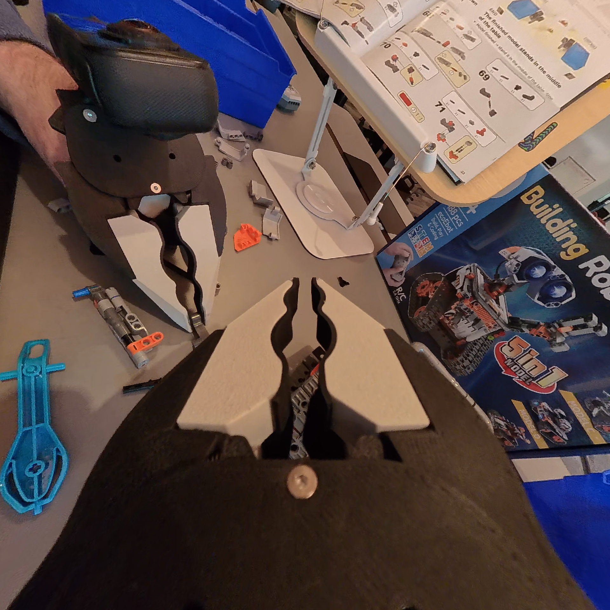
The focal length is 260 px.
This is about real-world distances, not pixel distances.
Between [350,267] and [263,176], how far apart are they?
0.20 m

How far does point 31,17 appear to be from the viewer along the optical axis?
0.31 metres

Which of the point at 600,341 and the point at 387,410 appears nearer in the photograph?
the point at 387,410

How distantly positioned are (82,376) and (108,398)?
23 mm

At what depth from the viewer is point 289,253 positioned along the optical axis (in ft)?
1.13

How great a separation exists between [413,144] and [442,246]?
0.475 ft

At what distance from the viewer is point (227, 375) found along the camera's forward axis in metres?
0.08

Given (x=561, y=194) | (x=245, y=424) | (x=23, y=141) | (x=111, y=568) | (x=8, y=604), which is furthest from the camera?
(x=561, y=194)

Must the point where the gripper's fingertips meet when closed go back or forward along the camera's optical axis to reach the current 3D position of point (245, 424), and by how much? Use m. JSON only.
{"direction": "back", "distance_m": 0.088}

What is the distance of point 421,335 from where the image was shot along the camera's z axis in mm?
370

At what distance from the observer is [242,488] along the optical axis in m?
0.05

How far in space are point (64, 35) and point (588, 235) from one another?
0.39 m

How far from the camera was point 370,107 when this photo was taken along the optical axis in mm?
290

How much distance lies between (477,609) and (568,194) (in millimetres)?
364

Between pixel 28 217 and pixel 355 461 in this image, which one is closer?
pixel 355 461

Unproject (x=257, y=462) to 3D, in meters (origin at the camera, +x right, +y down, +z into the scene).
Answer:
(-0.010, 0.032, 0.052)

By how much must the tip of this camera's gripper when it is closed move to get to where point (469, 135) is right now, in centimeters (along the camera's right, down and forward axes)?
(17.4, -16.6, 12.0)

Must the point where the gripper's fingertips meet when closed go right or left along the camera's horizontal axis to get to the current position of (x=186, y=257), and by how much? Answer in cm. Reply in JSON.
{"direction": "left", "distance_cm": 11.2}

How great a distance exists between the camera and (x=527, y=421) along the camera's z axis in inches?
10.55

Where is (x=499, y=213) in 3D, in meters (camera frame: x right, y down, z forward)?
(0.231, -0.109, 0.305)

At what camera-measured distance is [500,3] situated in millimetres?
285

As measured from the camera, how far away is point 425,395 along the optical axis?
7.1 cm

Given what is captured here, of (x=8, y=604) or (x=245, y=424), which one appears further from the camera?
(x=8, y=604)

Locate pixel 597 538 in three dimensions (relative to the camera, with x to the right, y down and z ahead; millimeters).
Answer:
(267, 213, 234)

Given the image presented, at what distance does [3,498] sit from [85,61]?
0.675ft

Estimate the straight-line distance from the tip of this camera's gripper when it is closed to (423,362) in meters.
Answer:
0.09

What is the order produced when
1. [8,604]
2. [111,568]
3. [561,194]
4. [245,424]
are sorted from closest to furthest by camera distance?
1. [111,568]
2. [245,424]
3. [8,604]
4. [561,194]
